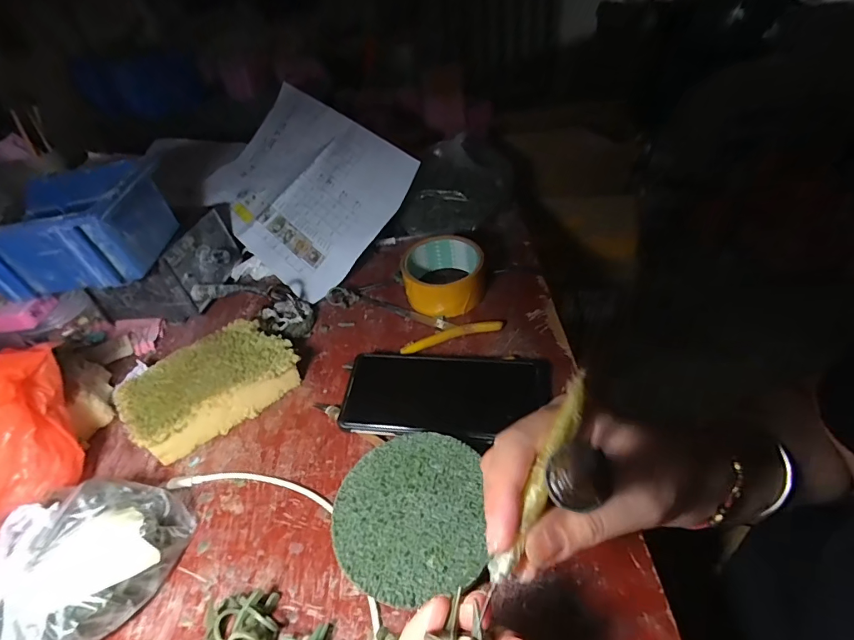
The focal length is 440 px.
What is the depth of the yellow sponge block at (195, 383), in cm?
39.8
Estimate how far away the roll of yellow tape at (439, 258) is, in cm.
48.0
